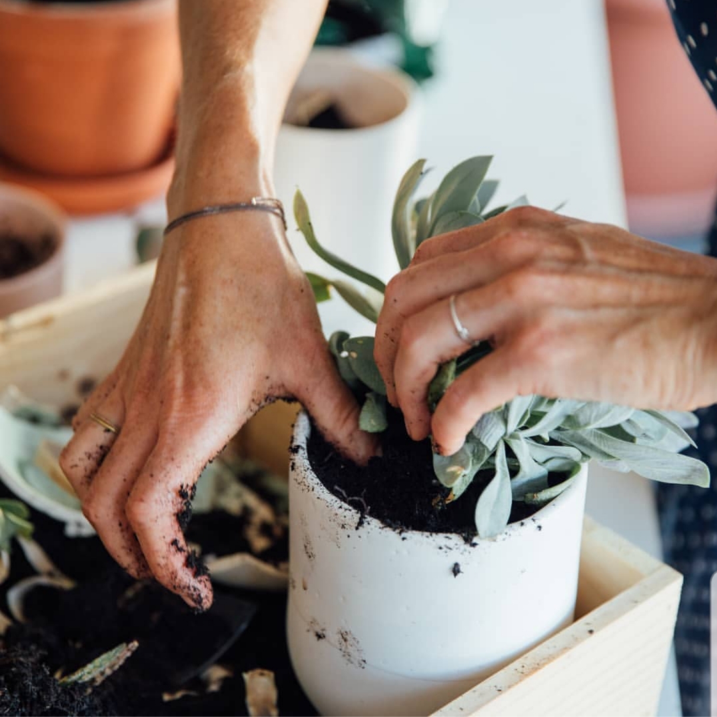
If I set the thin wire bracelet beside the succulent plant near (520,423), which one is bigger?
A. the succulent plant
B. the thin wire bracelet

A

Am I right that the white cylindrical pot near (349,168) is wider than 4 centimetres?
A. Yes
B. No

A

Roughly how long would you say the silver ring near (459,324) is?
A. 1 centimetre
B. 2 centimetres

B

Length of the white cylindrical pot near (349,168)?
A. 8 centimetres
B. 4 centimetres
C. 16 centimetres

C

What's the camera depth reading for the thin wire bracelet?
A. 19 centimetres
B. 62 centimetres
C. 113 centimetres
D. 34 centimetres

B

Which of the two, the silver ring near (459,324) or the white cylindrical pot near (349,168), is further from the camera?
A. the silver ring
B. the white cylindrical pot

B

